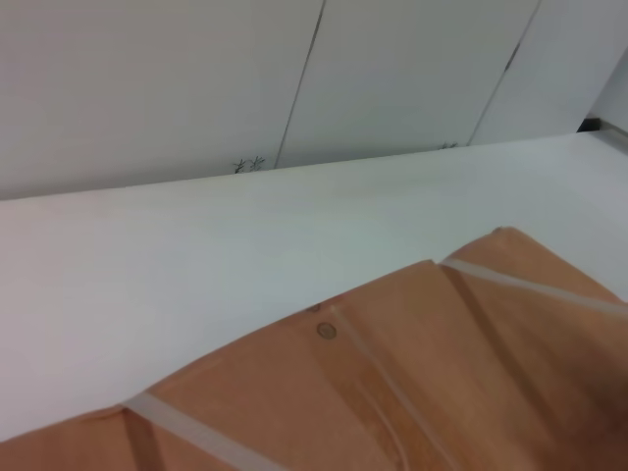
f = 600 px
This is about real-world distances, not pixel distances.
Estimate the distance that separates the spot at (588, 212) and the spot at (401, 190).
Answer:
about 304 mm
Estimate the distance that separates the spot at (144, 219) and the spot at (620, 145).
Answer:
about 1033 mm
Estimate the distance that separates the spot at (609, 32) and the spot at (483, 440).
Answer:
about 889 mm
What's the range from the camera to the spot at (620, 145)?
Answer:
about 1229 mm
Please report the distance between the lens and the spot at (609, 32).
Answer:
about 1051 mm
